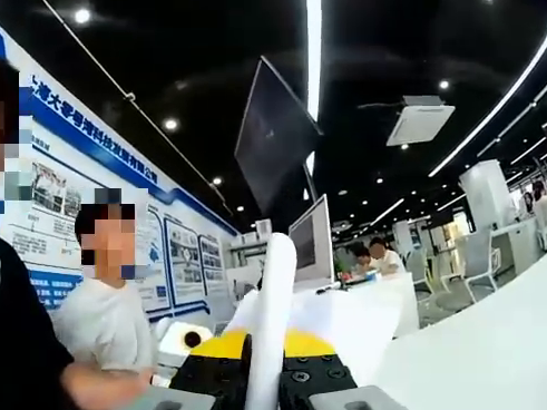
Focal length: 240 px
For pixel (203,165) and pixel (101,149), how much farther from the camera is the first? 188cm.
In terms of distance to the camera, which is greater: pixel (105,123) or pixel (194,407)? Pixel (105,123).
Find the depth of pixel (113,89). 166cm.
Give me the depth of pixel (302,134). 63cm.
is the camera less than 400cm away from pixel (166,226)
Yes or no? Yes.
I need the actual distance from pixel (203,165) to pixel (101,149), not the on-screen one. 193cm.
